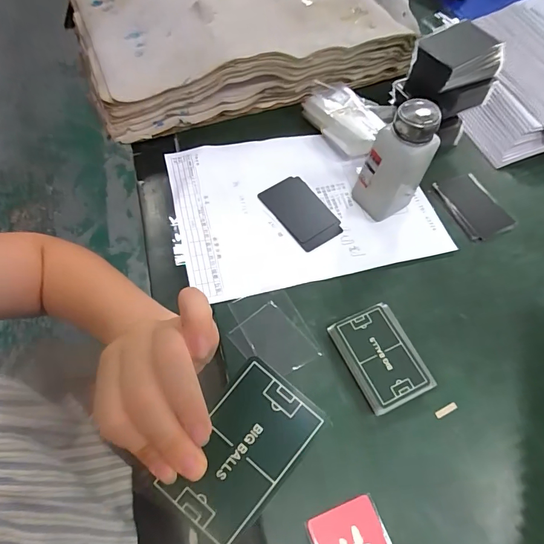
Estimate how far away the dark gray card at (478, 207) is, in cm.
47.7
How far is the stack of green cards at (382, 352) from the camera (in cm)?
36.4
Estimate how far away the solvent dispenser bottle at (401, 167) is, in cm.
41.6
